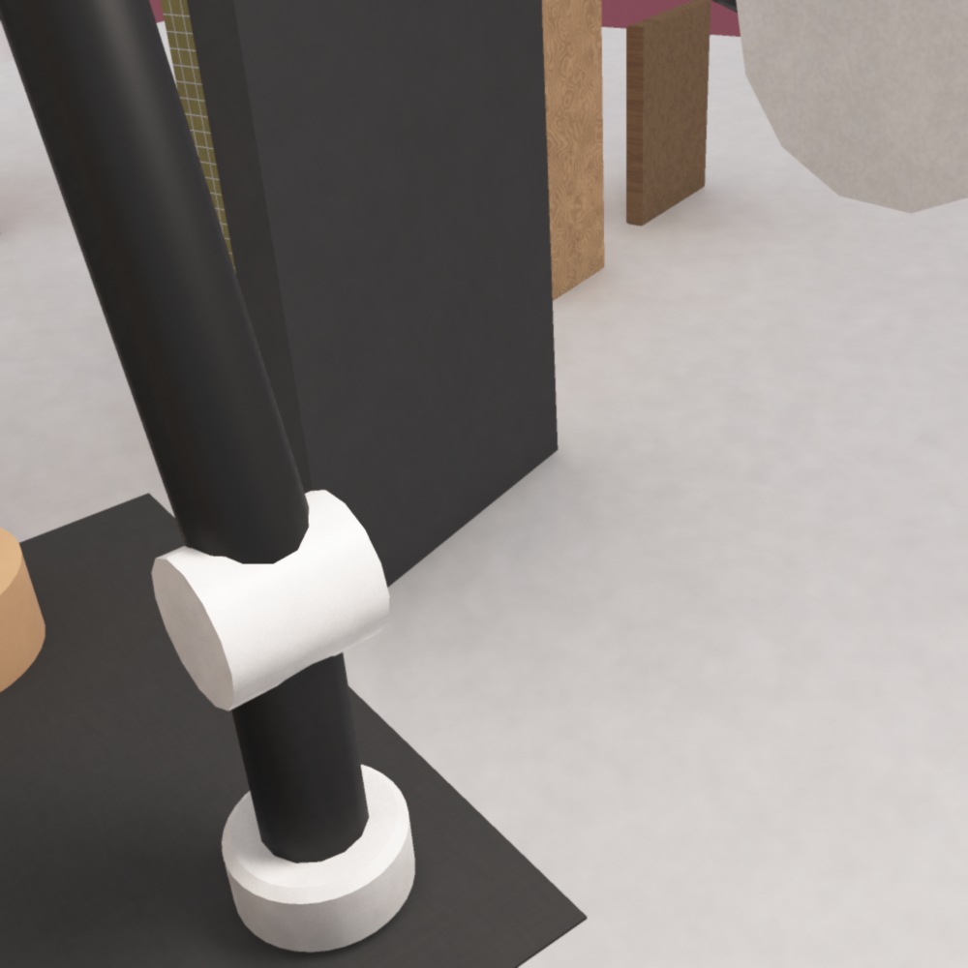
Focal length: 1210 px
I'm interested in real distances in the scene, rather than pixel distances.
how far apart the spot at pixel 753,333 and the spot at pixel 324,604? 2.112 m
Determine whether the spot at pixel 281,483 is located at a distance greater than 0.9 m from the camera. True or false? false
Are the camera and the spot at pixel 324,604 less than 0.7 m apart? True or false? true
